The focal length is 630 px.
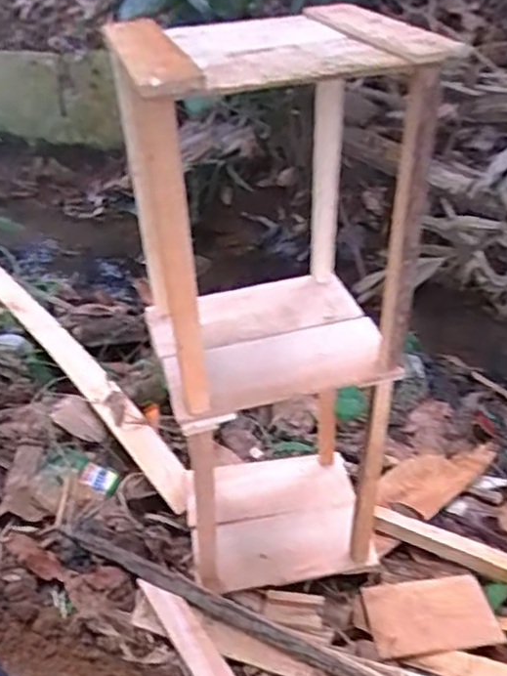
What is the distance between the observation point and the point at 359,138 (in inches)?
86.59

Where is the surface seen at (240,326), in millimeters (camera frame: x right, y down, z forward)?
(-15, -13, 740)

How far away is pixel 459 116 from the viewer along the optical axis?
2.055 metres

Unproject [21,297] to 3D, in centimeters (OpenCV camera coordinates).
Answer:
(-48.2, -8.4, 131.5)

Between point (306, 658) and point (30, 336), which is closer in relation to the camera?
point (306, 658)

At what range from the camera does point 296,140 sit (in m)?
2.149

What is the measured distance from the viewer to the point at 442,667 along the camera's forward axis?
0.723 meters

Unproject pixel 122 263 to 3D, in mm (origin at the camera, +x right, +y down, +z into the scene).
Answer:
(-449, -256, 2166)

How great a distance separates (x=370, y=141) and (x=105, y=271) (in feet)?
3.271

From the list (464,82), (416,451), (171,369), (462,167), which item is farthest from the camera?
(462,167)

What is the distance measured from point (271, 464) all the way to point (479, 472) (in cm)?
34.5

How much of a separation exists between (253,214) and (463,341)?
37.37 inches

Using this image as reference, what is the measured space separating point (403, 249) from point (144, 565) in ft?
1.747

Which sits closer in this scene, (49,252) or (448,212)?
(448,212)

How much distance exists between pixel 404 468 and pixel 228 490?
0.306m

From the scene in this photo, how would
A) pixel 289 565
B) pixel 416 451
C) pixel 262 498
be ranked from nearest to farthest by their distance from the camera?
pixel 289 565 → pixel 262 498 → pixel 416 451

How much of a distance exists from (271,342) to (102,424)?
0.449 meters

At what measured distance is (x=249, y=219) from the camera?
7.625 ft

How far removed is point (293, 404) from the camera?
46.13 inches

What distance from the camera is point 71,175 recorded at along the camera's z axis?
109.06 inches

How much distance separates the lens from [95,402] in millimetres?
1044

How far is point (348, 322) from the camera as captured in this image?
72.4 cm

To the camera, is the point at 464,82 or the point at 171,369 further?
the point at 464,82
